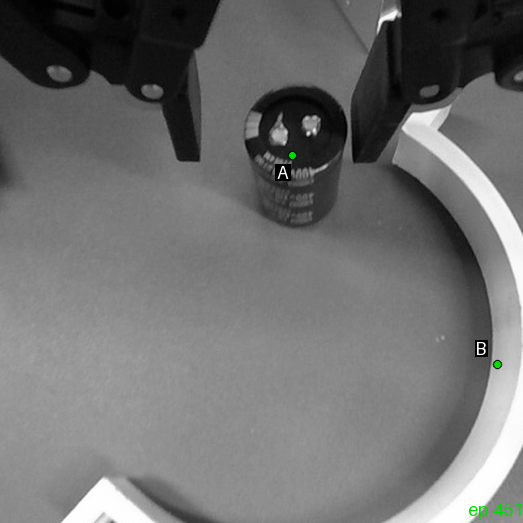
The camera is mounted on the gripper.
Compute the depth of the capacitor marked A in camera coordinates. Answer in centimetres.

14.0

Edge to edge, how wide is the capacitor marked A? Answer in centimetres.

2.7

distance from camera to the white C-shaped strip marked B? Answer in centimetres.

15.7

